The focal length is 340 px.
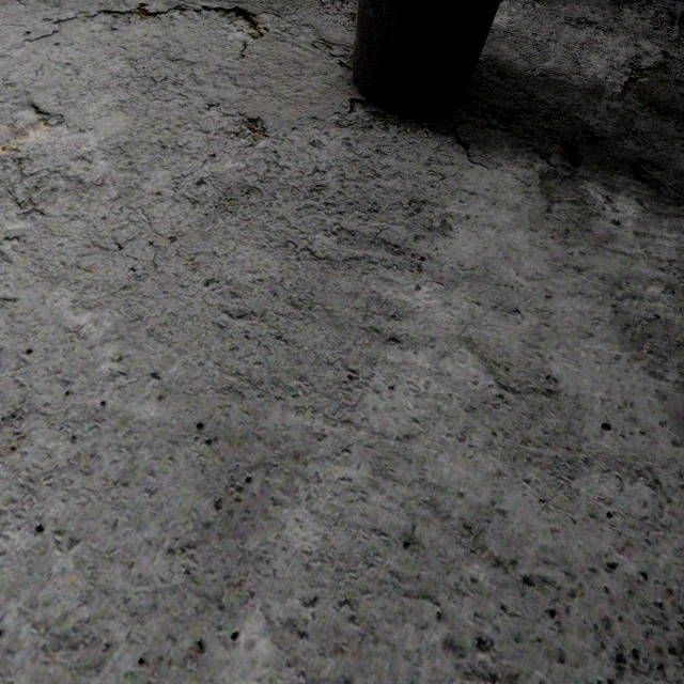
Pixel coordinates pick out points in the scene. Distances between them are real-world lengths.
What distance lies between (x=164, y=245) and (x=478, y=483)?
1352 millimetres

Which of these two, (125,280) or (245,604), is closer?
(245,604)

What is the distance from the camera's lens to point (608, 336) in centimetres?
125

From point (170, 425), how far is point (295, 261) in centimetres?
70

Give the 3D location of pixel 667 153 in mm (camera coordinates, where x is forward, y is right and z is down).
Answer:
(1649, 1570, -910)

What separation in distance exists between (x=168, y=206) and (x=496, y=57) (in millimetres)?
1896

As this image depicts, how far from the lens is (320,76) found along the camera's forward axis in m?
1.70

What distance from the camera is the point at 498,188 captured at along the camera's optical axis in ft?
4.89

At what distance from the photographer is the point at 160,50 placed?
1690 millimetres

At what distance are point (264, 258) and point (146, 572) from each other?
1.02m

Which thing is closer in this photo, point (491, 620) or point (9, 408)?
point (491, 620)

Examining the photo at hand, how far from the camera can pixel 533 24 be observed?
200 cm

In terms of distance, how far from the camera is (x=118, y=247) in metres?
1.26

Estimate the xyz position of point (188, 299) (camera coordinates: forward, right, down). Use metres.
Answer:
(1.20, -0.54, -0.15)

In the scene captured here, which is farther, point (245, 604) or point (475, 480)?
point (475, 480)

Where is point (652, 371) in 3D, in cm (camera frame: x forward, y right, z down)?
(121, 110, 10)

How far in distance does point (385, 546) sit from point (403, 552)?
52 millimetres

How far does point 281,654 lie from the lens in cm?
85

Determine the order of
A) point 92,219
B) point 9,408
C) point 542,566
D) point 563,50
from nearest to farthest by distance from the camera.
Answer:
point 542,566
point 9,408
point 92,219
point 563,50

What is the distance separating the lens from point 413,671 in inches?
33.6

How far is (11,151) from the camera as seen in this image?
1.39 m

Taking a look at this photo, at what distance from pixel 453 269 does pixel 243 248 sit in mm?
806

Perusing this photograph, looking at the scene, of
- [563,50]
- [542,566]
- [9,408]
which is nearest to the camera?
[542,566]
